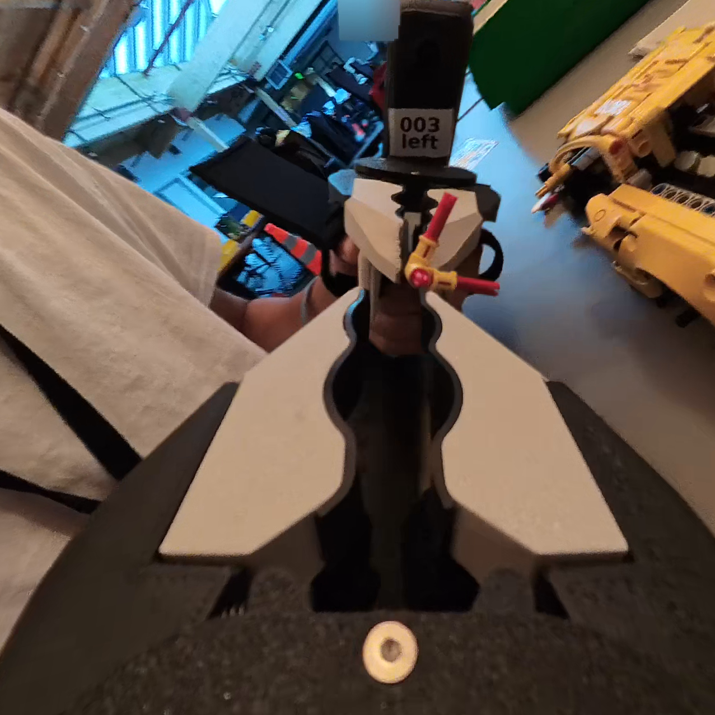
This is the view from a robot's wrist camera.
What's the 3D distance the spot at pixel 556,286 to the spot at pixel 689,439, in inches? My estimate is 5.2 in.
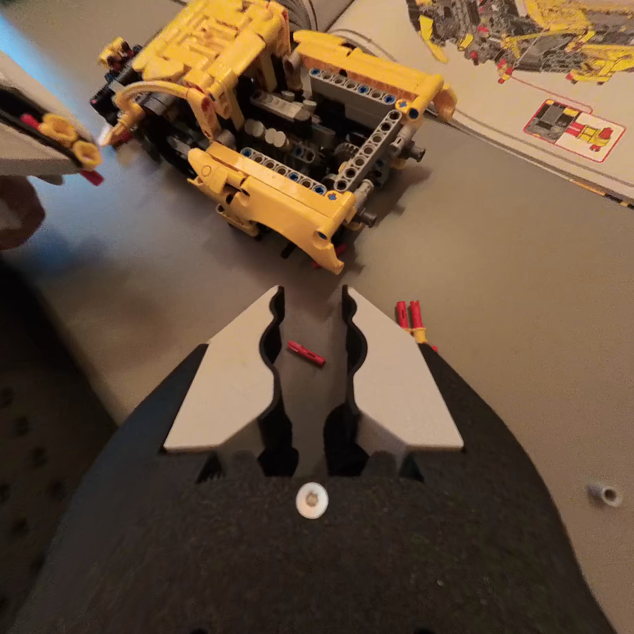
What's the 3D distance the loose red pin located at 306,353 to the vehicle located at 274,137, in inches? My estimate is 4.8 in.
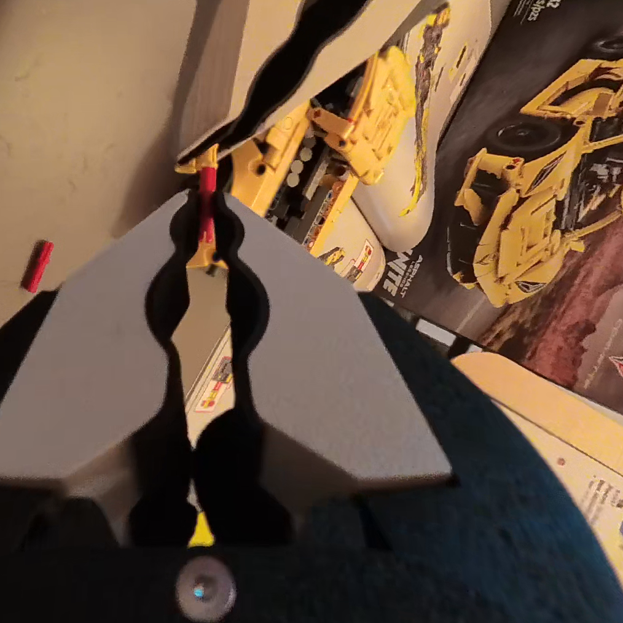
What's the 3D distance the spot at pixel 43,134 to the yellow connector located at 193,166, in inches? My estimate is 3.0 in.
